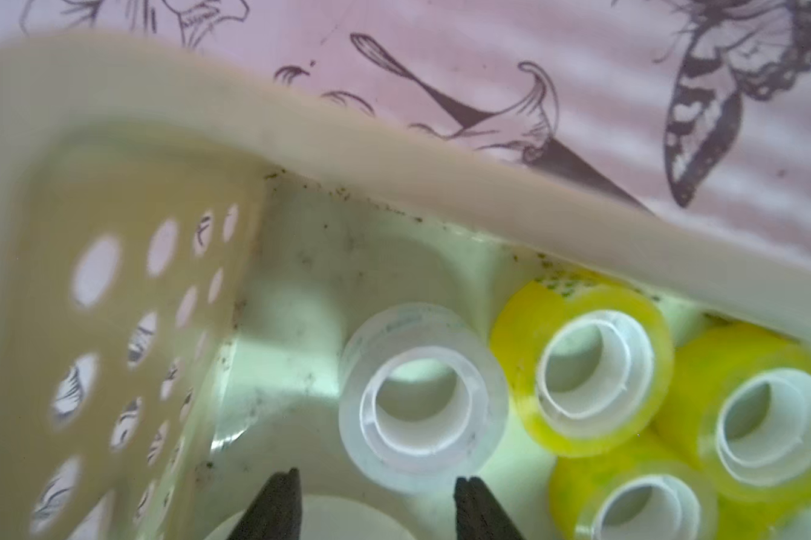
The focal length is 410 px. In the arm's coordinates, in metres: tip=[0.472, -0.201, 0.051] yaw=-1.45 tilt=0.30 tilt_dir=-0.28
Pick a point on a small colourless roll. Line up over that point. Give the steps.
Small colourless roll: pixel (420, 469)
Going straight down, the gripper lands at: (369, 429)
Offset right in the picture: about 0.016 m
Offset up in the picture: about -0.016 m
Picture right, in the arm's axes = (cos(yaw), sin(yaw)) = (cos(-1.45), sin(-1.45)) = (0.121, -0.993)
Picture up, in the arm's axes = (-sin(yaw), cos(yaw)) = (0.993, 0.121)
Move = offset right * picture right + offset up * picture up = 0.016 * (0.121, -0.993) + (-0.016) * (0.993, 0.121) = (-0.014, -0.018) m
Goal = tip + move = (0.472, -0.201) + (-0.014, -0.018) = (0.458, -0.219) m
Length of the move = sqrt((-0.014)^2 + (-0.018)^2) = 0.023 m
Lined up before the move (within 0.02 m)? 0.023 >= 0.02, so no
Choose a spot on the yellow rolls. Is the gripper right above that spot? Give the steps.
Yellow rolls: pixel (514, 345)
Going straight down, the gripper lands at: (369, 429)
Offset right in the picture: about 0.041 m
Offset up in the picture: about 0.024 m
Picture right, in the arm's axes = (cos(yaw), sin(yaw)) = (cos(-1.45), sin(-1.45)) = (0.121, -0.993)
Picture up, in the arm's axes = (-sin(yaw), cos(yaw)) = (0.993, 0.121)
Move = offset right * picture right + offset up * picture up = 0.041 * (0.121, -0.993) + 0.024 * (0.993, 0.121) = (0.029, -0.038) m
Goal = tip + move = (0.472, -0.201) + (0.029, -0.038) = (0.501, -0.239) m
Length of the move = sqrt(0.029^2 + (-0.038)^2) = 0.048 m
Lined up (within 0.02 m)? 0.048 >= 0.02, so no
